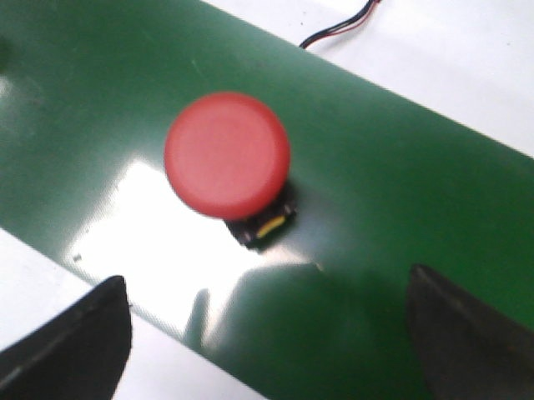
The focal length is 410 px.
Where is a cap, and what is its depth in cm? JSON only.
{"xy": [227, 155], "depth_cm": 11.6}
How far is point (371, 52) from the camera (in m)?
0.282
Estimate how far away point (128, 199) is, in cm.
19.7
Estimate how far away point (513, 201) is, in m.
0.187
